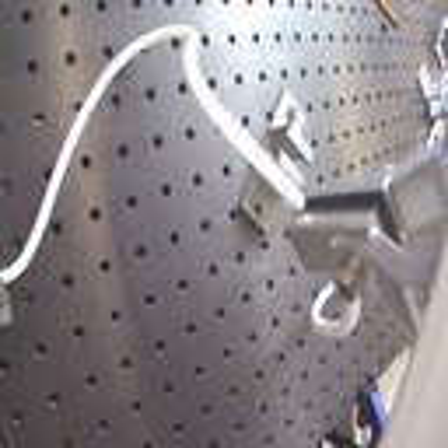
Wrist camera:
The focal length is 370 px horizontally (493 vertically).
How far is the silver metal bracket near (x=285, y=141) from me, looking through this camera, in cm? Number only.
26.8
